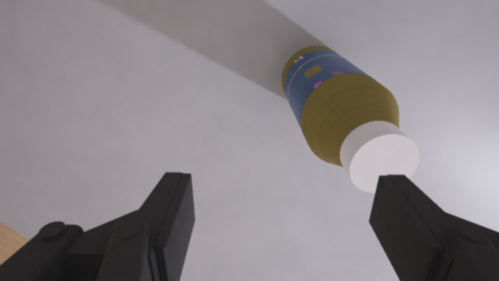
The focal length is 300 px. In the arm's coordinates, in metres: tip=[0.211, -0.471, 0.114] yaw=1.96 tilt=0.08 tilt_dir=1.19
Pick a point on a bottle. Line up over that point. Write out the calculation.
Bottle: pixel (348, 117)
Where the gripper would land: (251, 63)
Offset right in the picture ≈ 0.038 m
Offset up in the picture ≈ 0.001 m
Picture right, in the arm's axes = (cos(yaw), sin(yaw)) = (cos(1.96), sin(1.96)) = (-0.379, 0.925)
Picture up, in the arm's axes = (-sin(yaw), cos(yaw)) = (-0.925, -0.379)
Move = offset right × picture right + offset up × picture up = 0.038 × (-0.379, 0.925) + 0.001 × (-0.925, -0.379) = (-0.015, 0.035) m
Target = tip + move = (0.211, -0.471) + (-0.015, 0.035) = (0.196, -0.436) m
Length of the move = √((-0.015)² + 0.035²) = 0.038 m
Lined up before the move (within 0.02 m)? 0.038 ≥ 0.02, so no
